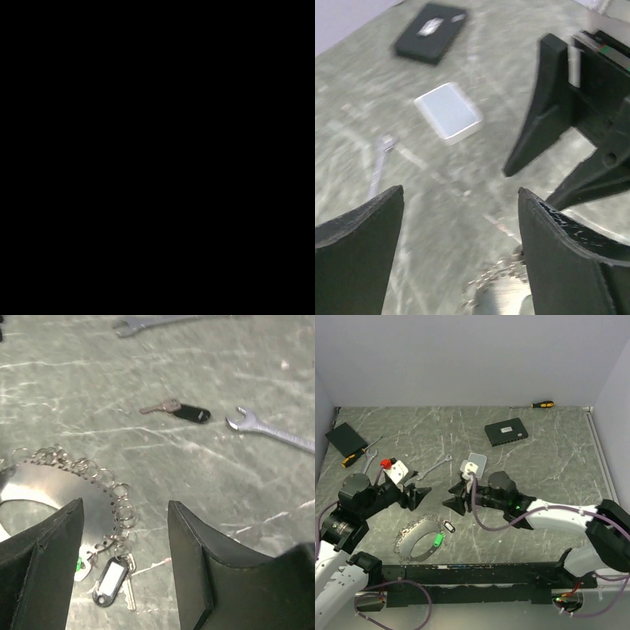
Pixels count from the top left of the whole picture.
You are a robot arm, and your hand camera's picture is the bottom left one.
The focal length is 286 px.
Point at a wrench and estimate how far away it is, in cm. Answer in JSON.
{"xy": [307, 446], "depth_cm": 32.0}
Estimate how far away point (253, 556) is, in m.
0.07
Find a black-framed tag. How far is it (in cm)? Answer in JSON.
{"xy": [111, 578], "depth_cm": 27.8}
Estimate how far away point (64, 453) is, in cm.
35.6
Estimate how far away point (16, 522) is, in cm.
31.9
